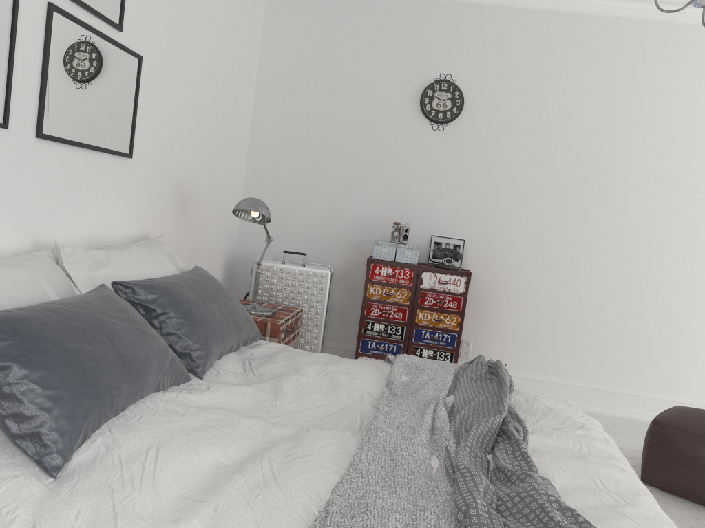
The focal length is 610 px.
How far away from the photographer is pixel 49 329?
1.61 m

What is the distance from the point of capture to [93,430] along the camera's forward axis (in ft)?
5.13

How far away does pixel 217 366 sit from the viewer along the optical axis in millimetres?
2440

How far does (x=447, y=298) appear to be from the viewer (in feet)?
14.4

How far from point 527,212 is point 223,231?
88.9 inches

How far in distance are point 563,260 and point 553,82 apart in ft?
4.30

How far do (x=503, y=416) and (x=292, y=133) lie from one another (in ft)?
10.5

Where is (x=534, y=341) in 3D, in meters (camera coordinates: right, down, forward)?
(1.38, 0.59, 4.62)

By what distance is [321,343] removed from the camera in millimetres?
4573

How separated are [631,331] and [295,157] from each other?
285cm

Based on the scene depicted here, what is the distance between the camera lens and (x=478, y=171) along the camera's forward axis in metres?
4.59

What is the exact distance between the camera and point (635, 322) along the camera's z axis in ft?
14.8

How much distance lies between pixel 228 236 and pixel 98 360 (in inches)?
118

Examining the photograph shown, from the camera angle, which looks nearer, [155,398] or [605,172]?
[155,398]

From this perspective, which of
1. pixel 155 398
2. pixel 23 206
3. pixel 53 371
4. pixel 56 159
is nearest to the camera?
pixel 53 371

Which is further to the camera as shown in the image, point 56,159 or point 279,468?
point 56,159

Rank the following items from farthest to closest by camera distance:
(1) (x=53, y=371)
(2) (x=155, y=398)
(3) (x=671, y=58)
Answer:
(3) (x=671, y=58)
(2) (x=155, y=398)
(1) (x=53, y=371)

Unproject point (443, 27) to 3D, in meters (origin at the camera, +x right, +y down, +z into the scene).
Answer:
(0.68, -1.77, 4.55)

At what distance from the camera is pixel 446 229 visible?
4.64m

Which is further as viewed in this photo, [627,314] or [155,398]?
[627,314]

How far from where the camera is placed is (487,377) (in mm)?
2769

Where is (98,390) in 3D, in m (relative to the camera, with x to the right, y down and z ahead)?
(-0.66, 0.33, 1.59)

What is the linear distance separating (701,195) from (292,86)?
3.12 m
